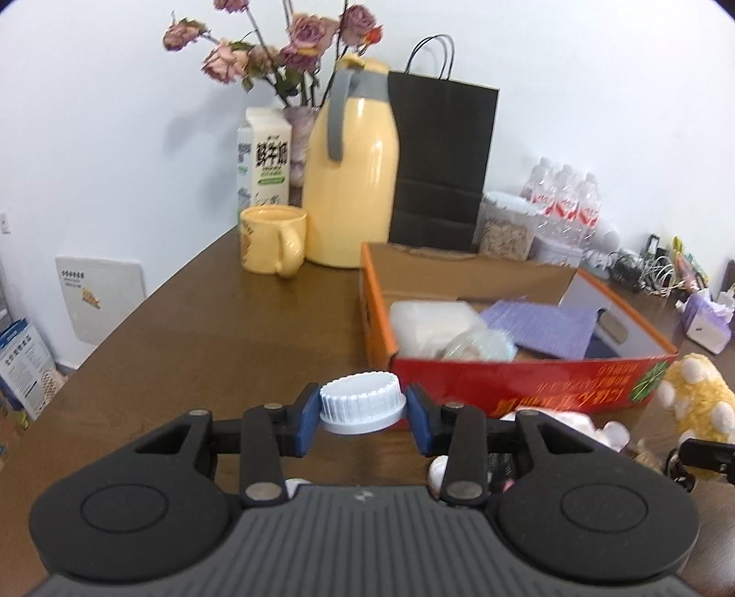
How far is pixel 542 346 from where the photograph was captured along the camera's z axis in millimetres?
338

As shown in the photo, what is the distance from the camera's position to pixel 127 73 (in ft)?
1.812

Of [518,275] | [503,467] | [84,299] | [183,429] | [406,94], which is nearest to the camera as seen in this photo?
[183,429]

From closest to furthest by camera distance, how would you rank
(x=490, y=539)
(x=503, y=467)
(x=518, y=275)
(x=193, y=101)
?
(x=490, y=539) < (x=503, y=467) < (x=518, y=275) < (x=193, y=101)

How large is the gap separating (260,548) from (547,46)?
2.842ft

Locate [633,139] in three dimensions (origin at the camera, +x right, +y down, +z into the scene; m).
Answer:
(0.657, -0.412, 0.572)

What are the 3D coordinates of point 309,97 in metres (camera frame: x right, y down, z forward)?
(-0.098, -0.366, 0.512)

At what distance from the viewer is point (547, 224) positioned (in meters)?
0.648

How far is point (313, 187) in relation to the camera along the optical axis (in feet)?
1.523

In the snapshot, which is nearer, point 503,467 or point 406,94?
point 503,467

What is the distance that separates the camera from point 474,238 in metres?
0.657

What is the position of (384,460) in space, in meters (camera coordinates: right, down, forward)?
(0.013, 0.107, 0.222)

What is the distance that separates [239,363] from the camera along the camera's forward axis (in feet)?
0.964

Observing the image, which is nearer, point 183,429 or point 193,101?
point 183,429

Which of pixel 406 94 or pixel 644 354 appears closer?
pixel 644 354

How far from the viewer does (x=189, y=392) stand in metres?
0.251

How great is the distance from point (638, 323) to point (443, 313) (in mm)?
254

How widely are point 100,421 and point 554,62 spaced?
0.939 m

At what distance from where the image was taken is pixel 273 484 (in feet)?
0.203

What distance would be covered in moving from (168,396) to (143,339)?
0.323 feet

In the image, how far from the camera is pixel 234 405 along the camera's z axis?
0.814 feet

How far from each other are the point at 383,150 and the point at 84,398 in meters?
0.461

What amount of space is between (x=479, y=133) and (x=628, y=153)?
0.454m
